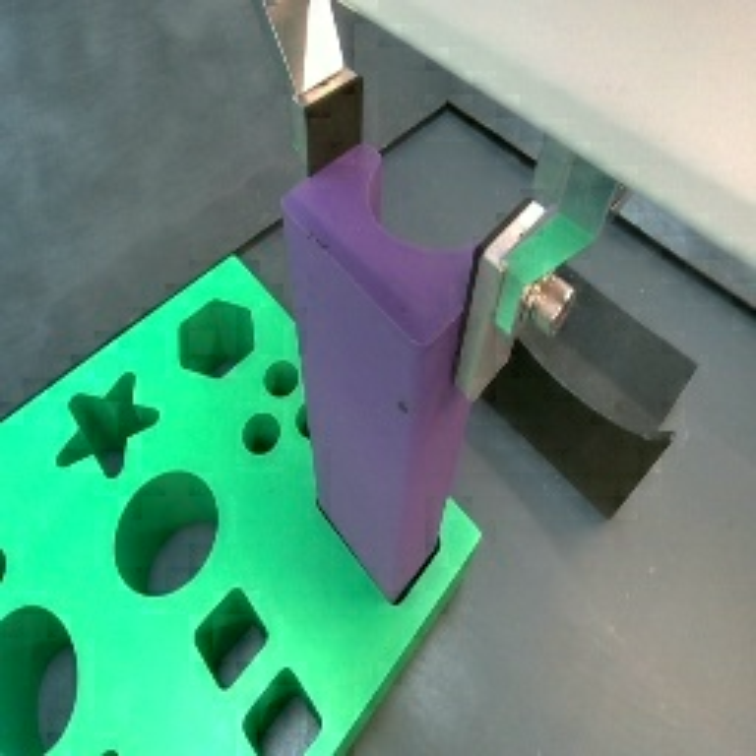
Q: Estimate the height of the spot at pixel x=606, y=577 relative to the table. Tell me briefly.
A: Measured up from the table, the spot at pixel x=606, y=577 is at 0.0 inches.
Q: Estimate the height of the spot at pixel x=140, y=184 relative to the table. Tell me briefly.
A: Relative to the table, the height of the spot at pixel x=140, y=184 is 2.2 inches.
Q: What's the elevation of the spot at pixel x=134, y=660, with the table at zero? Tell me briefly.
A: Measured up from the table, the spot at pixel x=134, y=660 is at 1.9 inches.
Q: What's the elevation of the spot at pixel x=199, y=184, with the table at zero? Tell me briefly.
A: Relative to the table, the height of the spot at pixel x=199, y=184 is 1.7 inches.
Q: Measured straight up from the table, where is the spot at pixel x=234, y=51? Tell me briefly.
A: Relative to the table, the height of the spot at pixel x=234, y=51 is 3.6 inches.
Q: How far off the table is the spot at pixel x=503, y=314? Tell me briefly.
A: Measured up from the table, the spot at pixel x=503, y=314 is at 7.8 inches.
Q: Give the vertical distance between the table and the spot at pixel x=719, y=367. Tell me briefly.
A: Measured up from the table, the spot at pixel x=719, y=367 is at 0.0 inches.
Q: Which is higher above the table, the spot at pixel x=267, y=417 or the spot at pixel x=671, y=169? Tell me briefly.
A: The one that's higher is the spot at pixel x=671, y=169.
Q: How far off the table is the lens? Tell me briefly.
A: The camera is 10.9 inches above the table.
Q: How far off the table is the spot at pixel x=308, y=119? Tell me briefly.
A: Measured up from the table, the spot at pixel x=308, y=119 is at 8.0 inches.
